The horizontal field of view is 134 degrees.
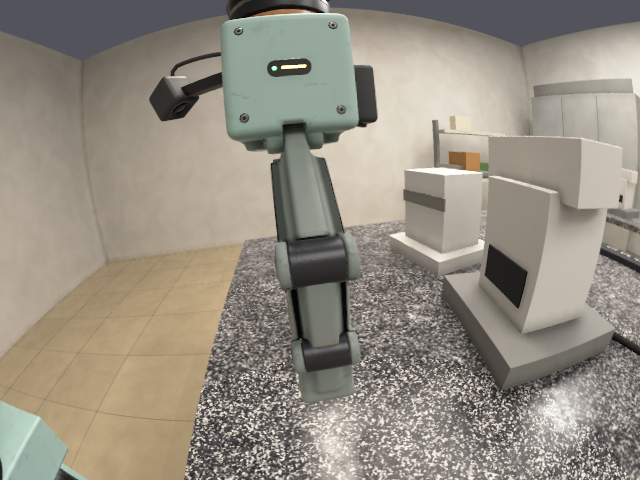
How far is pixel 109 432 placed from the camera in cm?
94.5

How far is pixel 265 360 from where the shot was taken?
23.95 inches

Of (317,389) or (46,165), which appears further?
(46,165)

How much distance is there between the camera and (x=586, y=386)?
327 mm

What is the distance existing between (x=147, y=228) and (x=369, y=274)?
4004mm

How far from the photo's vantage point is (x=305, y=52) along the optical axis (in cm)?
9.9

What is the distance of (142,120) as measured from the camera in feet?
10.56

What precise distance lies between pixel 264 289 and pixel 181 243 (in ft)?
11.60

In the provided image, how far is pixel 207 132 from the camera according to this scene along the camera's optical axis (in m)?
3.48

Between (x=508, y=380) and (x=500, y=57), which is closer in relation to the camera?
(x=508, y=380)

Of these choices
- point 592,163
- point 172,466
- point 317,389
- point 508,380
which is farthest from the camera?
point 172,466

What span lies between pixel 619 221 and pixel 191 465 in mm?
2907

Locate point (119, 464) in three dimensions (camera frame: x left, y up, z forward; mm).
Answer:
(1021, -1143, 772)

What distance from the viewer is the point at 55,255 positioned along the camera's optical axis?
8.007ft

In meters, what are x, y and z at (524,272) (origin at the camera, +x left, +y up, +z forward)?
(-0.435, -0.069, 0.464)

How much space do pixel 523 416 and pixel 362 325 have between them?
47.5 cm

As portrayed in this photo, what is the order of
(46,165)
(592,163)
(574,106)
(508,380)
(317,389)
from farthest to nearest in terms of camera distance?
(574,106)
(46,165)
(508,380)
(592,163)
(317,389)

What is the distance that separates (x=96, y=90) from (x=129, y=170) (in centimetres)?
158.3

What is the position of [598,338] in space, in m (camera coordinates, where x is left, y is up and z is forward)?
(-0.661, -0.234, 0.372)

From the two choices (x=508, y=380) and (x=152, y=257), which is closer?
(x=508, y=380)

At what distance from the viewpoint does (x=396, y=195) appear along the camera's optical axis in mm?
4209

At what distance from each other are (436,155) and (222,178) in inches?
124.56

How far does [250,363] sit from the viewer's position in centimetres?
59.9
